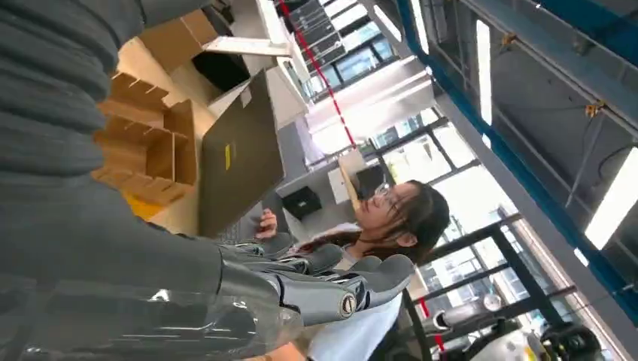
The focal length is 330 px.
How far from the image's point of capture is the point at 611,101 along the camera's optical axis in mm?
2155

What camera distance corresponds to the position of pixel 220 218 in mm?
592

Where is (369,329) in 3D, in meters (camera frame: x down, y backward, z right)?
(0.361, -0.799, 0.121)

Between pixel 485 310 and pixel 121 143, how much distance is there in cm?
180.6

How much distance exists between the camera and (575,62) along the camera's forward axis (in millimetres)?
2387

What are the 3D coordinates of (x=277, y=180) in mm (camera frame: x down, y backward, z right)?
(-4, -509, -66)

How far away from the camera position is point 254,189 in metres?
0.547

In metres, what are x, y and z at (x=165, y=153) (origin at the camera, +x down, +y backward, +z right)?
(-0.043, -0.483, -0.230)

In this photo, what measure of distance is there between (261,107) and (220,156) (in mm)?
142

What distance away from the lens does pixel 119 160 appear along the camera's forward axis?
45.6 cm

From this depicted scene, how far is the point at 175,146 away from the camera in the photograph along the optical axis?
1.657 feet

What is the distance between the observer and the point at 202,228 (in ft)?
2.064

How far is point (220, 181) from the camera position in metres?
0.649

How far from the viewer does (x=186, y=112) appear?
1.797 feet
